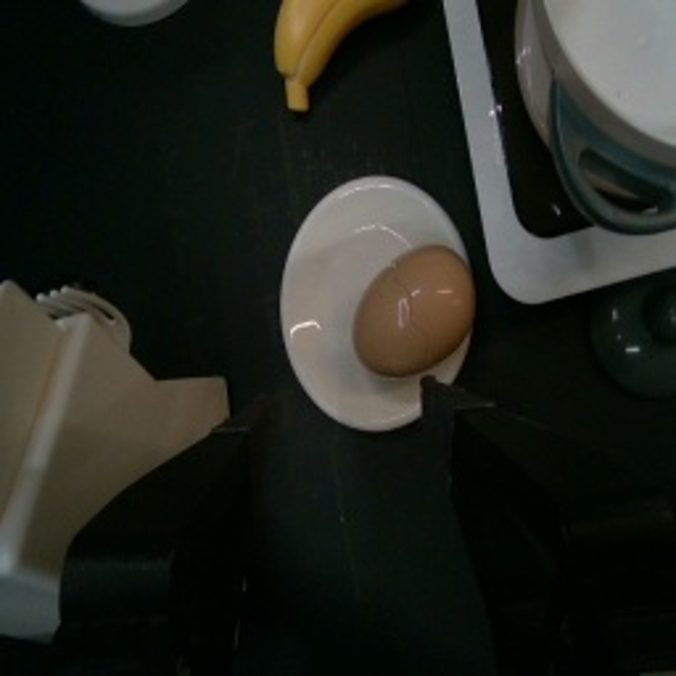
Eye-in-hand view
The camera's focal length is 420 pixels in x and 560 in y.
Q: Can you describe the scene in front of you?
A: I'm looking down at a dark surface, with a brown egg that has a crack line resting on a small white oval dish between my gripper fingers. A yellow banana is above it, and a pot sits on a white-framed dark panel at the upper right. A cream-coloured holder with what look like fork tines is on the left, and part of a dark round object shows at the right edge.
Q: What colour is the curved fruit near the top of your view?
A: The curved fruit is yellow.
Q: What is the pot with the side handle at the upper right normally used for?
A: Cooking food
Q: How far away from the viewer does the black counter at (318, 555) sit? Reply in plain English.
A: Maybe 211 mm.
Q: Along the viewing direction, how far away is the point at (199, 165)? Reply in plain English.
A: Approximately 225 mm.
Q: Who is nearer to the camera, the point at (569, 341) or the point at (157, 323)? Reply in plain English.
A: That would be the point at (569, 341).
